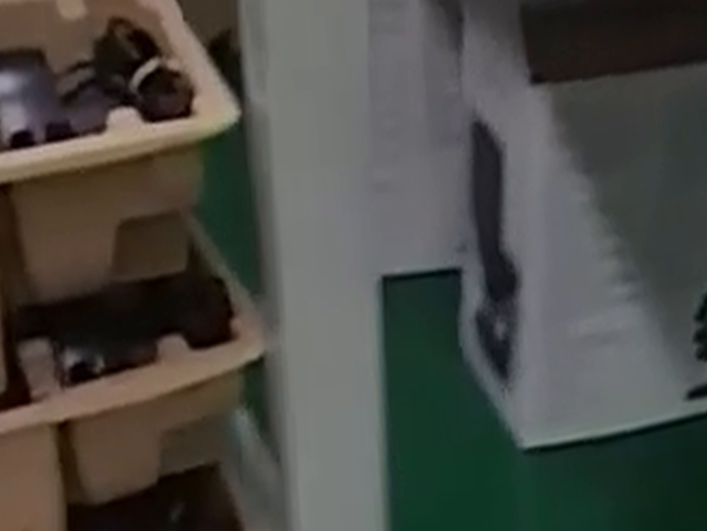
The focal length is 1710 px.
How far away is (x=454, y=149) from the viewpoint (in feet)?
3.47

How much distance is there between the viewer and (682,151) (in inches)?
35.04

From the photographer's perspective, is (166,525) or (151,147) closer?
(151,147)

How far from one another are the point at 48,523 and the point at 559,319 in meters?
0.34

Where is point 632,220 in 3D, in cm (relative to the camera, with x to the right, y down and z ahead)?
(14.9, -2.4, 90.9)

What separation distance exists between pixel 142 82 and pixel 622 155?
331 mm

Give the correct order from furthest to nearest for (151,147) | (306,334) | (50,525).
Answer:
(306,334), (50,525), (151,147)

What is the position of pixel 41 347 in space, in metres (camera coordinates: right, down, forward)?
(-0.126, 0.033, 0.689)

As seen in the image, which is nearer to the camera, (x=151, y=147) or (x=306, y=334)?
(x=151, y=147)

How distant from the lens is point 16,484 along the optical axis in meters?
0.68

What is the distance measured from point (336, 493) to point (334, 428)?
0.06 m

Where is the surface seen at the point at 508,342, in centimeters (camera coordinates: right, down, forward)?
(8.8, 4.4, 97.1)

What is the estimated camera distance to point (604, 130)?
87.8cm

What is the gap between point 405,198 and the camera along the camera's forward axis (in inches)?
44.73

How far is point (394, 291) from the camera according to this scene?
3.721 feet

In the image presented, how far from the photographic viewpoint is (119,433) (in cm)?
69.1

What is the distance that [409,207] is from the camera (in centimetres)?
114.1

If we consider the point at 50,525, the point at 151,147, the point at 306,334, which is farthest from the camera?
the point at 306,334

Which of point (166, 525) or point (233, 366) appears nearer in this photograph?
point (233, 366)

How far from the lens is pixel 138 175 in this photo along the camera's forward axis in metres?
0.64

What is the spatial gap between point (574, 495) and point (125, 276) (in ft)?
1.30

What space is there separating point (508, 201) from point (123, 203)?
0.34 meters

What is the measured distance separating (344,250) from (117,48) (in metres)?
0.52
